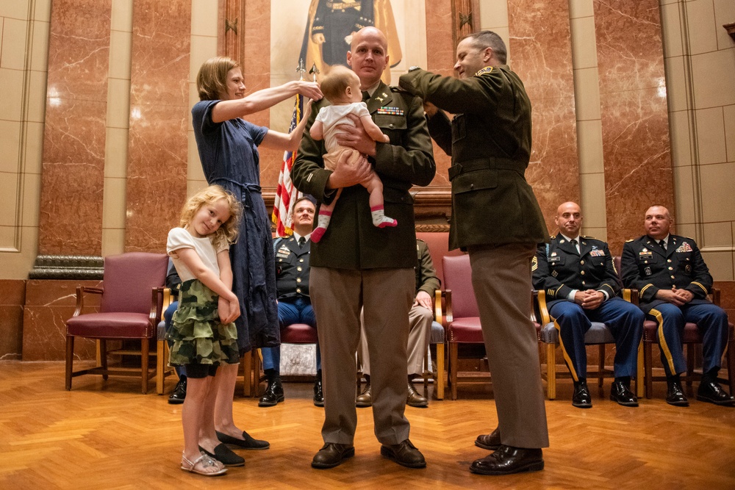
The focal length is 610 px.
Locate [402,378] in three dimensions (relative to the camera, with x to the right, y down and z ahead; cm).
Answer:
(14, 53, 240)

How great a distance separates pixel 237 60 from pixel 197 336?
13.6 feet

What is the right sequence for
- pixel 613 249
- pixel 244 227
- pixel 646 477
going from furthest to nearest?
pixel 613 249 → pixel 244 227 → pixel 646 477

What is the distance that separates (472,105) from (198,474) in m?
1.73

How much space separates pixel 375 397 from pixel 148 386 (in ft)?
8.77

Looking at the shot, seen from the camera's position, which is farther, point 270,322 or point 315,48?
point 315,48

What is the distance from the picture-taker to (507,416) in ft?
7.63

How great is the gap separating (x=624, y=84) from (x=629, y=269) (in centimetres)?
200

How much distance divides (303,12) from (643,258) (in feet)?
12.5

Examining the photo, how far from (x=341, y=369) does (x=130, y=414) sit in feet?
5.49

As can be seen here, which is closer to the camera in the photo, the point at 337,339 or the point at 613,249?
the point at 337,339

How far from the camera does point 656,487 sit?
2.08m

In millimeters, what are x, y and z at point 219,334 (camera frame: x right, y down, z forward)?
(-575, 348, 2365)

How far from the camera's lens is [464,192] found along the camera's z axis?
97.6 inches

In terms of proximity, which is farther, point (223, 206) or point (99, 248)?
point (99, 248)

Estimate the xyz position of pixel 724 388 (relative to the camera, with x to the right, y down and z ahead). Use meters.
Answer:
(2.60, 1.05, 4.44)

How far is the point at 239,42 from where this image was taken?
19.2 ft

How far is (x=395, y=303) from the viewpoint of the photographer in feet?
7.85

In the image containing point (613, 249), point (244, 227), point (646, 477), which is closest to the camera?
point (646, 477)

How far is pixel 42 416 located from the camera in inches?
130

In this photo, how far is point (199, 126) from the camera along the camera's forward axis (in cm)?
258

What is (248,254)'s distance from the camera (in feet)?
8.45

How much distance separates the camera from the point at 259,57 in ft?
19.2
